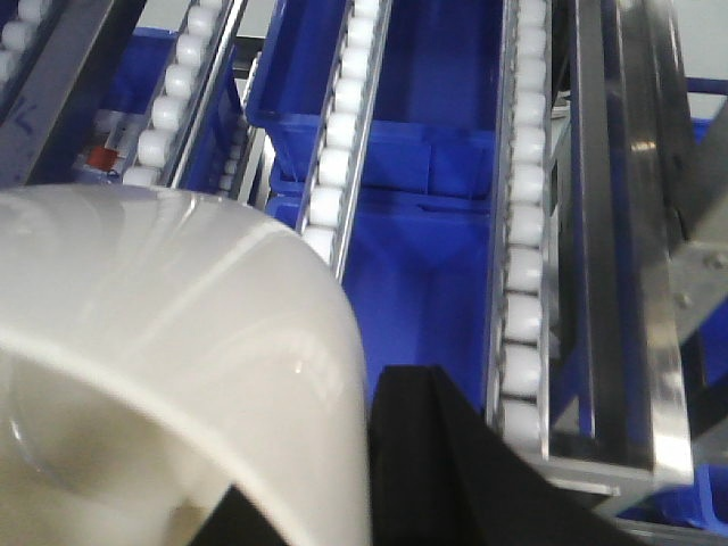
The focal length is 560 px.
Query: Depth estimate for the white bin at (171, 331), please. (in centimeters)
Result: 7.8 cm.
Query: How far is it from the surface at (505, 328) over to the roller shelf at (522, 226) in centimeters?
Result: 7.7 cm.
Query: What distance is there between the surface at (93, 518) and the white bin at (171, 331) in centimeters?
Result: 8.9 cm.
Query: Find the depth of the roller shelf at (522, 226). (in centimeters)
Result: 40.8 cm.
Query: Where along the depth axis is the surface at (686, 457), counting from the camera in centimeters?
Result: 32.1 cm.
